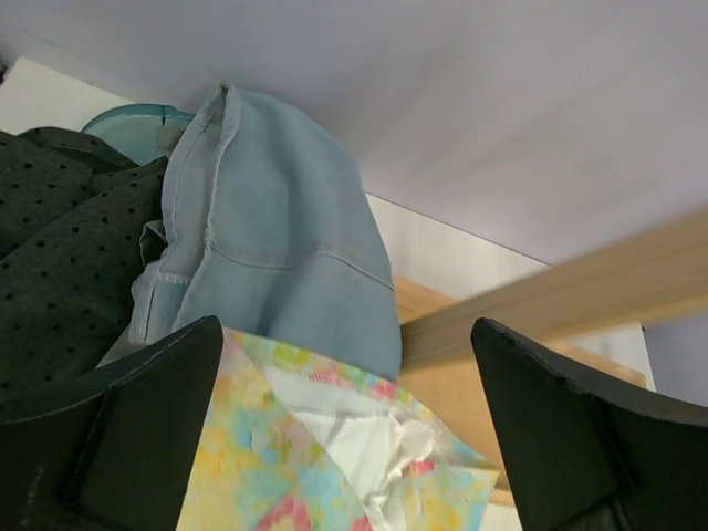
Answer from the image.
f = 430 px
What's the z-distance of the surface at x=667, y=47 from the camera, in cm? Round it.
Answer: ~39 cm
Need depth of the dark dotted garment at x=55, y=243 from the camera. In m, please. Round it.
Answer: ~0.29 m
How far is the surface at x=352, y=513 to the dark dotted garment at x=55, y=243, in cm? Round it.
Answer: ~29 cm
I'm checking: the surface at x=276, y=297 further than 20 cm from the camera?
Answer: yes
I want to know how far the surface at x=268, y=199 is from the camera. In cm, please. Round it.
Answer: ~36 cm
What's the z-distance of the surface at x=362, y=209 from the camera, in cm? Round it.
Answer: ~38 cm
